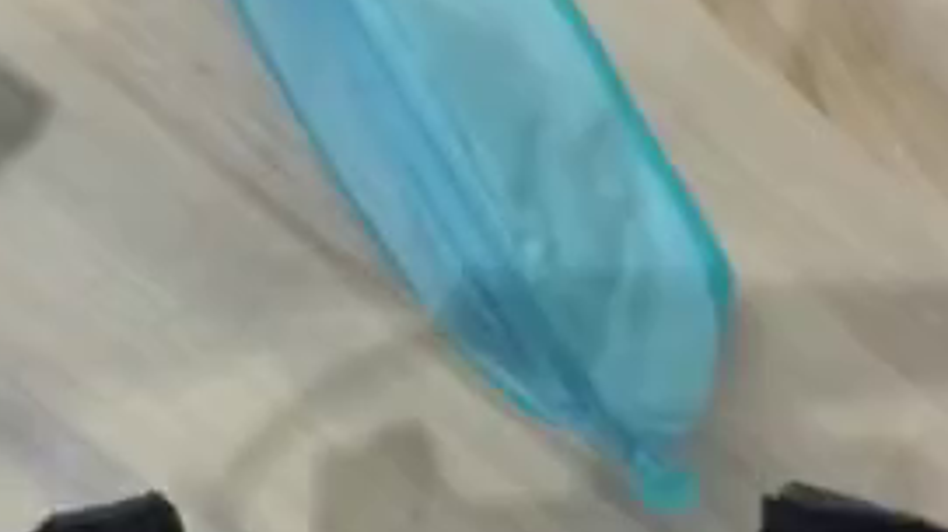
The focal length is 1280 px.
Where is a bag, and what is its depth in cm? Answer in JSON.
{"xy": [421, 33], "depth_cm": 31.0}
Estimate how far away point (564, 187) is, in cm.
33.2
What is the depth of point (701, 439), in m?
0.417
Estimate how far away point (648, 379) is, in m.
0.348
